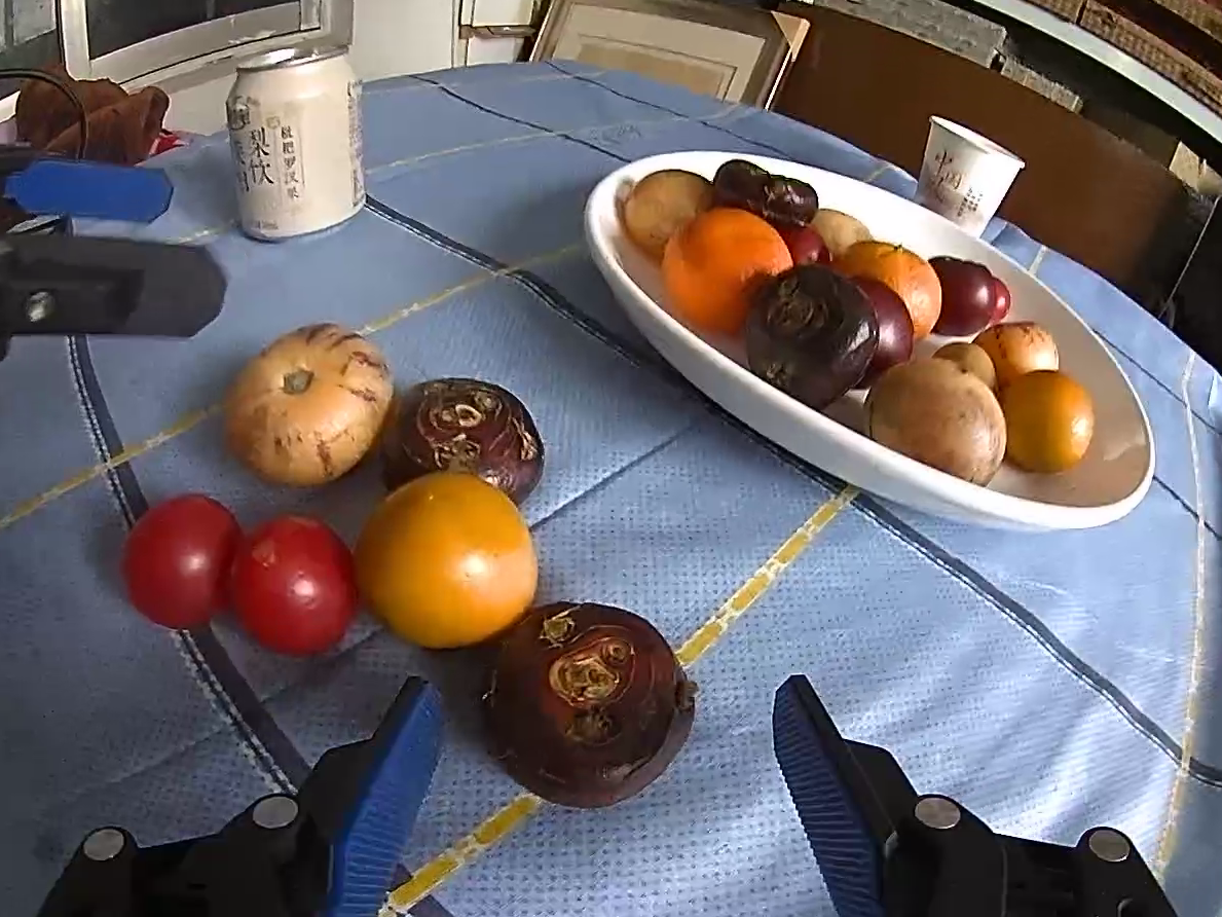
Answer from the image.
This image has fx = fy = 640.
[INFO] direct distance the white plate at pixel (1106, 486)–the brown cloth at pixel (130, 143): 887 mm
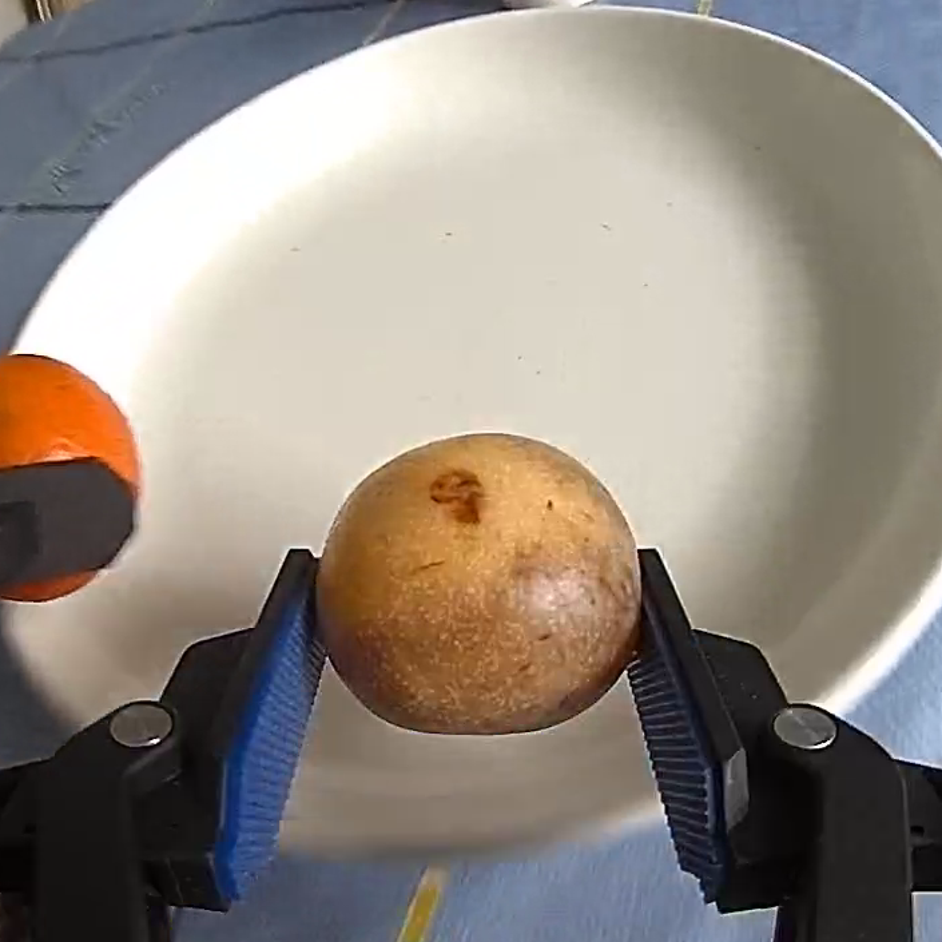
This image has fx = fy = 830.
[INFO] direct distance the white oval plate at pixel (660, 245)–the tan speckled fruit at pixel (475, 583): 148 mm
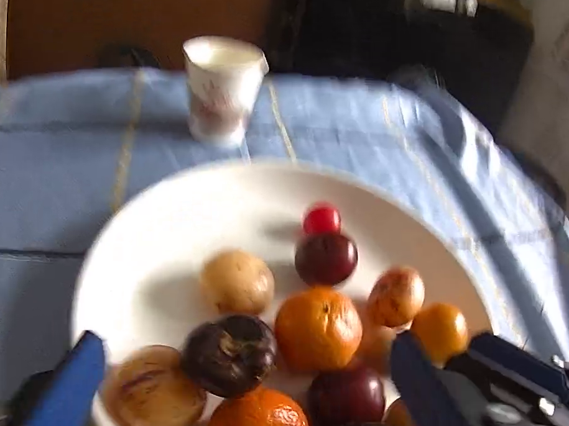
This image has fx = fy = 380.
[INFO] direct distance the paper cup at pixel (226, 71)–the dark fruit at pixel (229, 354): 236 mm
